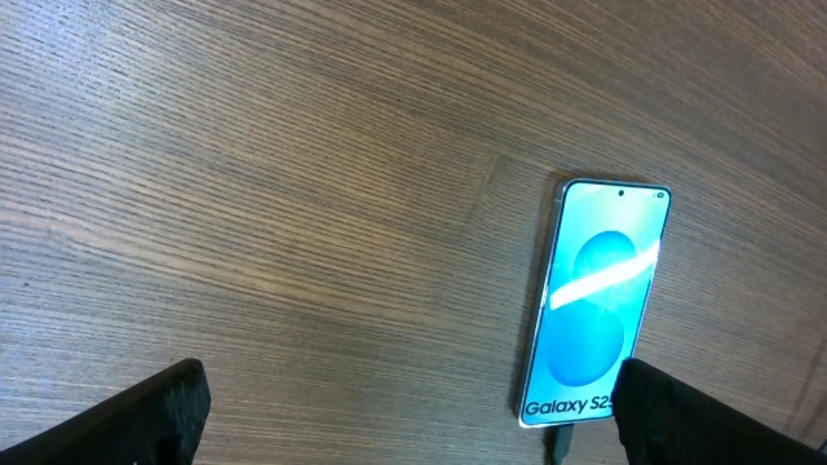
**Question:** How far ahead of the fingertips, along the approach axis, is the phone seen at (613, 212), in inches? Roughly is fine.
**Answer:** 5

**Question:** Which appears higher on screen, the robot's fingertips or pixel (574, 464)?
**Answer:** the robot's fingertips

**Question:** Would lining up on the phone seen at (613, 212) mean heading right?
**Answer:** yep

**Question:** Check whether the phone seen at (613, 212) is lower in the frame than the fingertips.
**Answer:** nope

